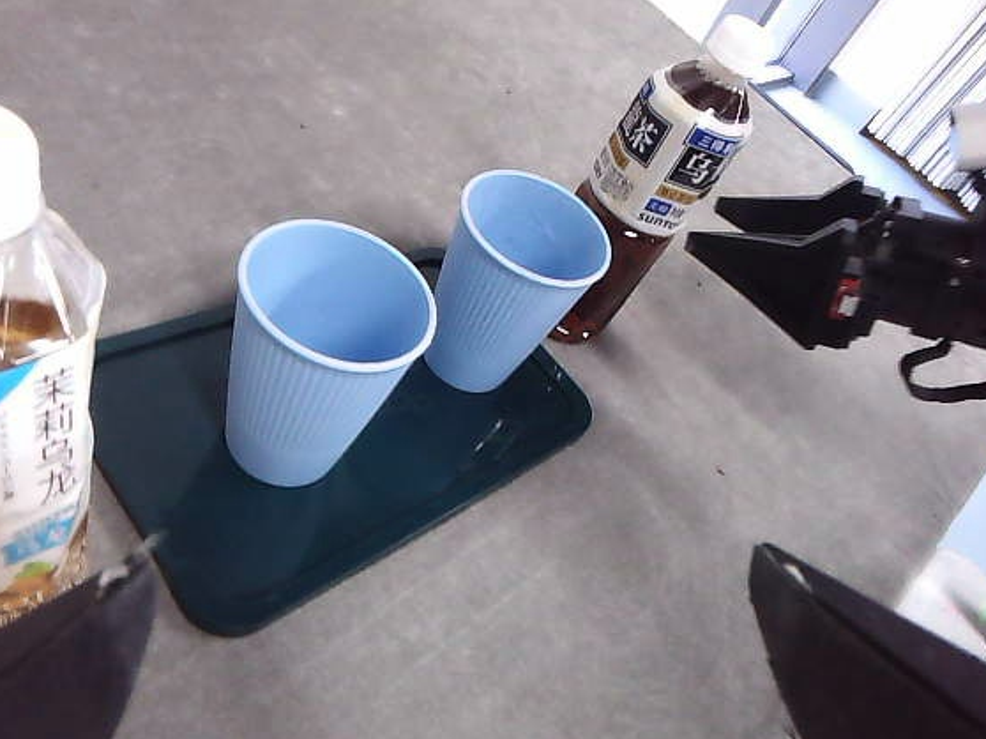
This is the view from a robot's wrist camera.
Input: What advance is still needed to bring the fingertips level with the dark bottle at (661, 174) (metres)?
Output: 0.336m ahead.
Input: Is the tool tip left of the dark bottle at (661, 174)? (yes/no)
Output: Yes
